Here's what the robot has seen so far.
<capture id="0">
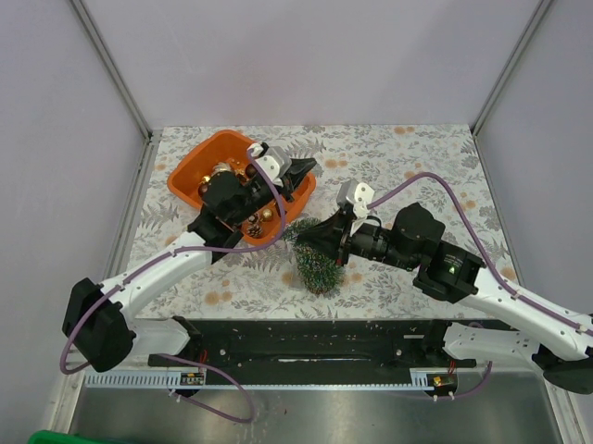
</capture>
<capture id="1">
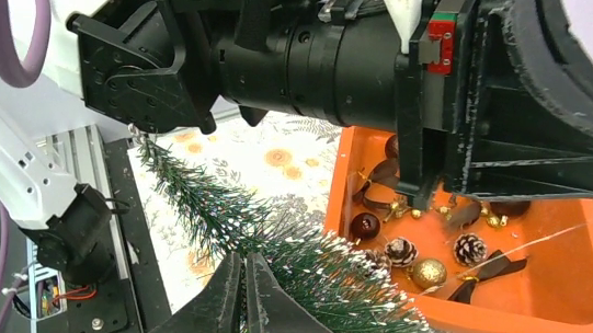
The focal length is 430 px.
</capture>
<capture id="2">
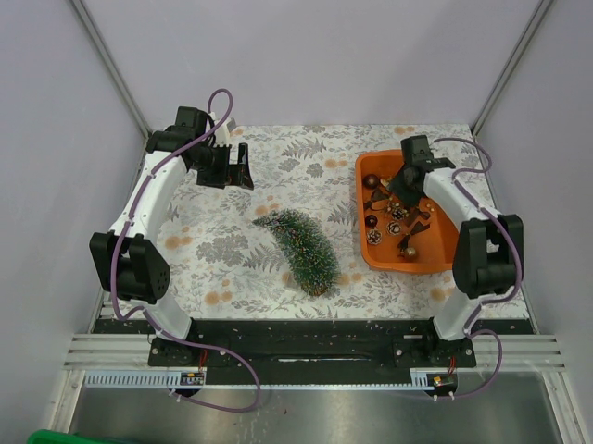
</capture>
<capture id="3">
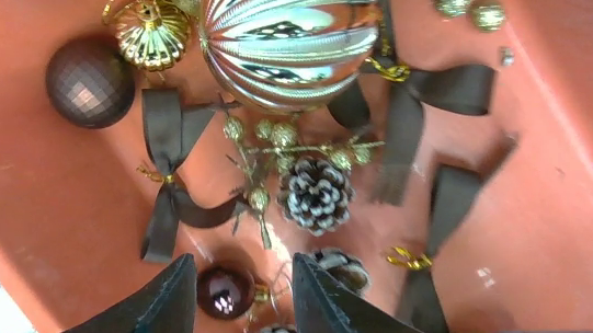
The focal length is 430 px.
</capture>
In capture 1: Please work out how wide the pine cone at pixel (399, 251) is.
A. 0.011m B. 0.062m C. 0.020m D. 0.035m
D. 0.035m
